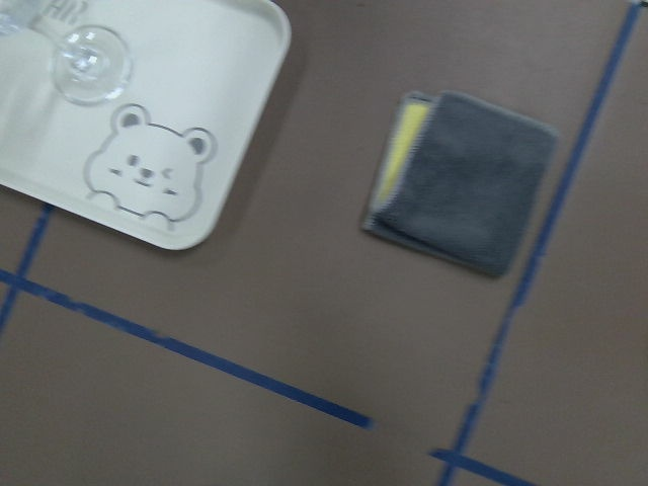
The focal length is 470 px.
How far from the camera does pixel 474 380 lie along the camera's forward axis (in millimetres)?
381

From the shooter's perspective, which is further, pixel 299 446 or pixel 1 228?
pixel 1 228

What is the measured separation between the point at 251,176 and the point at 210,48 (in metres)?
0.120

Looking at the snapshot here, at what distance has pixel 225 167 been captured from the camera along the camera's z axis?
1.322 ft

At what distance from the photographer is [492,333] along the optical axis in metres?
0.383

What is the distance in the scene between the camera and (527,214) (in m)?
0.390

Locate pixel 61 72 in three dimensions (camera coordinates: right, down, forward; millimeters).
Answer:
(-233, -149, 412)

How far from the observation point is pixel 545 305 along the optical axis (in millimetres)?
383

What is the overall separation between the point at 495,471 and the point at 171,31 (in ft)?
1.514

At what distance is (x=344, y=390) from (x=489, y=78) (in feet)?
0.962

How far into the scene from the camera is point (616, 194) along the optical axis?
39.8 cm

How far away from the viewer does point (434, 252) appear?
0.387 m

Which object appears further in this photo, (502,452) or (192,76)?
(192,76)

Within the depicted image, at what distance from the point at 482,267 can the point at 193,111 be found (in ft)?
0.914

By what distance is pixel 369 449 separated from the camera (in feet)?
1.248

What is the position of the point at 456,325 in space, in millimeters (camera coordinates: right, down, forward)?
(107, 69, 384)

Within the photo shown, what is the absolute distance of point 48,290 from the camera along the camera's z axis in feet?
1.315

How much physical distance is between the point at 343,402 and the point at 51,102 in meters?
0.363

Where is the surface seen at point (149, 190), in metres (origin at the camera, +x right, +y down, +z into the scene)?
(-0.152, -0.044, 0.404)

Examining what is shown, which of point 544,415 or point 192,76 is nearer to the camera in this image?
point 544,415

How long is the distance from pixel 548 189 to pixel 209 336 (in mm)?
313
